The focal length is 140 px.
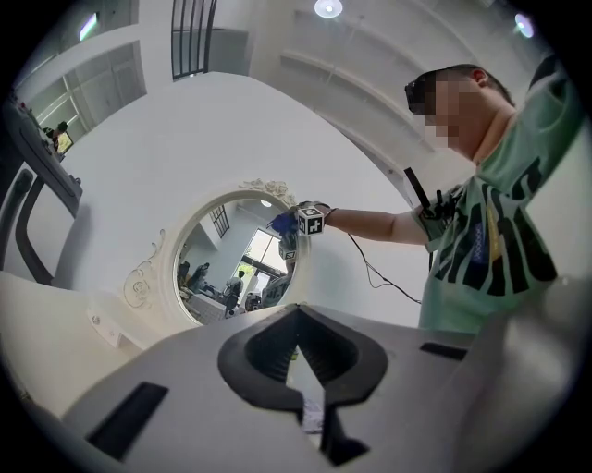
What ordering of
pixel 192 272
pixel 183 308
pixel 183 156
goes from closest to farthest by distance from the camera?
pixel 183 308, pixel 192 272, pixel 183 156

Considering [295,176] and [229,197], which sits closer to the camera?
[229,197]

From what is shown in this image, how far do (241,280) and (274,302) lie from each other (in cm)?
14.7

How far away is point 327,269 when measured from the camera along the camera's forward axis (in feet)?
1.947

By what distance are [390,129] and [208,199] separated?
5039 mm

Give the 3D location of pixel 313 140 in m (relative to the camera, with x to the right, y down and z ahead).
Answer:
(0.136, -0.752, 0.969)

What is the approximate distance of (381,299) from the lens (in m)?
0.629

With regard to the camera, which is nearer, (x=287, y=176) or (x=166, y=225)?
(x=166, y=225)

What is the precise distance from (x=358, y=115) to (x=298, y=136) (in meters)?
3.892

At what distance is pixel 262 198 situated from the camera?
61.9 centimetres

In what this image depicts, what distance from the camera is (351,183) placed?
894mm

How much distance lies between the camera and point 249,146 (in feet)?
2.365

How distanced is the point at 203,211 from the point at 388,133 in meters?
5.061

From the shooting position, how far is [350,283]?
1.983 ft

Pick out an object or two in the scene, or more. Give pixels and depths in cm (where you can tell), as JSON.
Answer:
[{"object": "cloth", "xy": [278, 222], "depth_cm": 57.9}, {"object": "mirror", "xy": [231, 262]}]

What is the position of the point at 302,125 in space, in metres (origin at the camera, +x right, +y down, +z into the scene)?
(0.054, -0.981, 1.040)

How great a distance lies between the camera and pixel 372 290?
63.1cm

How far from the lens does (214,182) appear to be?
0.557m
